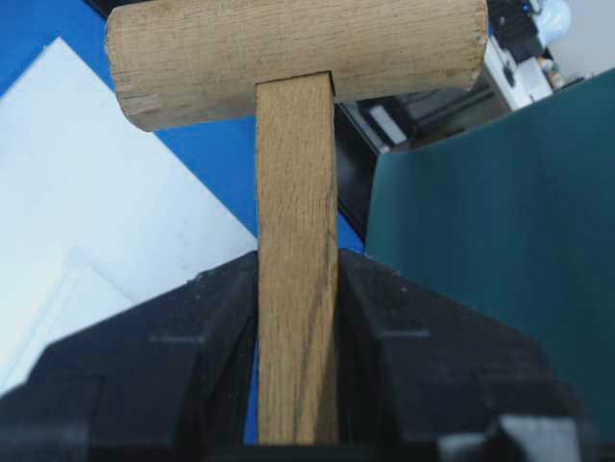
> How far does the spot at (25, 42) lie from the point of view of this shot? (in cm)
39.3 cm
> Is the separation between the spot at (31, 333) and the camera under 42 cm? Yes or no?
Yes
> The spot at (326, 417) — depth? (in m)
0.123 m
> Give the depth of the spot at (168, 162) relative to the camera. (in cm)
46.2 cm
